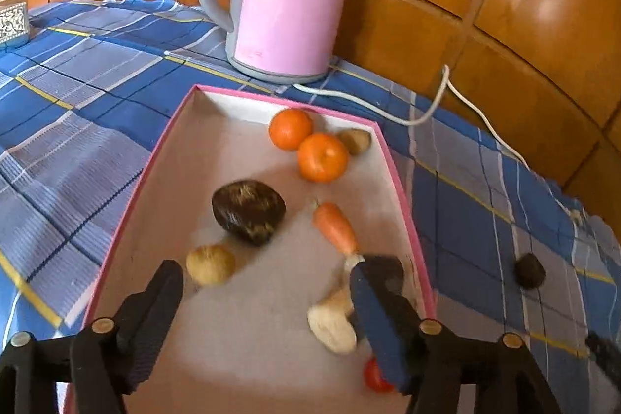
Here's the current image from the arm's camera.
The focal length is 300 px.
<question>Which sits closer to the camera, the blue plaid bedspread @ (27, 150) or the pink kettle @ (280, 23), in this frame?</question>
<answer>blue plaid bedspread</answer>
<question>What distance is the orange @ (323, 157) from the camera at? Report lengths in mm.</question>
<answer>233</answer>
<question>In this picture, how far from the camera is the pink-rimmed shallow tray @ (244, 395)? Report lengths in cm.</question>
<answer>13.0</answer>
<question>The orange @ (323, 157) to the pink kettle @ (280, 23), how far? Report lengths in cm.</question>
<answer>18.7</answer>
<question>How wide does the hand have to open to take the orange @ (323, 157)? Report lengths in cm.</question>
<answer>4.2</answer>
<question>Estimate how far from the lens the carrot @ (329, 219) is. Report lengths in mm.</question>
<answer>206</answer>
